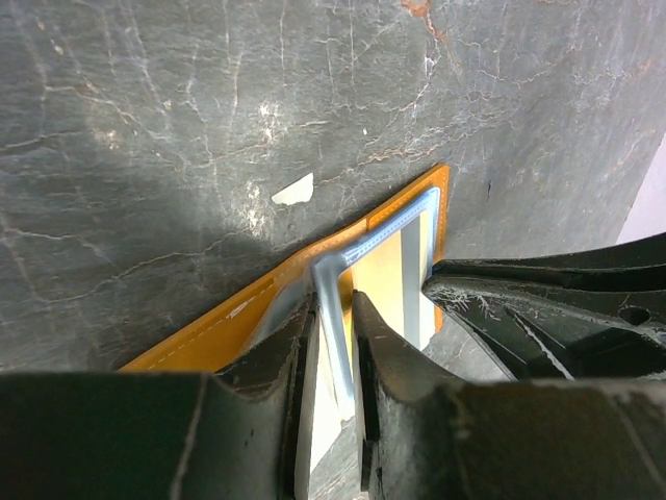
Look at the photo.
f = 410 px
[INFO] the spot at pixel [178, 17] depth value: 3.4 in
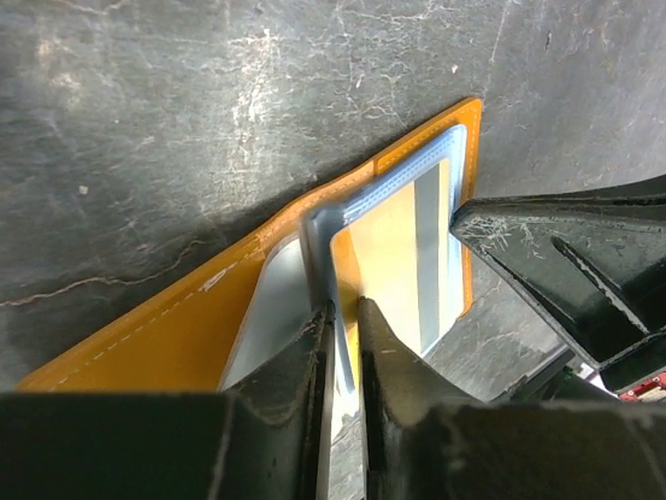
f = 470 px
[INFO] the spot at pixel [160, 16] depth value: 3.4 in
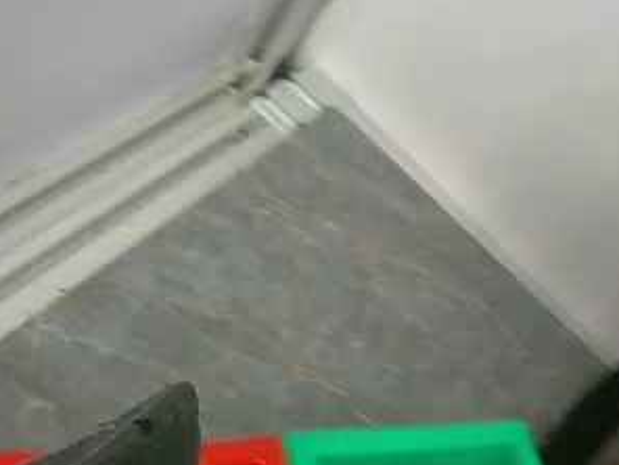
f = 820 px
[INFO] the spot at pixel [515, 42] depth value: 19.6 in
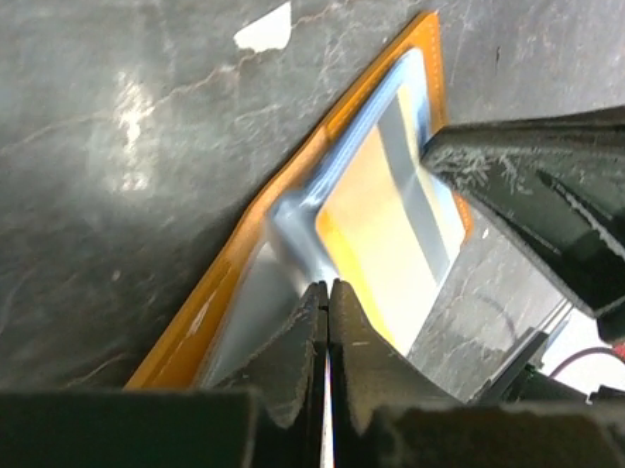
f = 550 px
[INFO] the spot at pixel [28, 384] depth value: 4.0 in
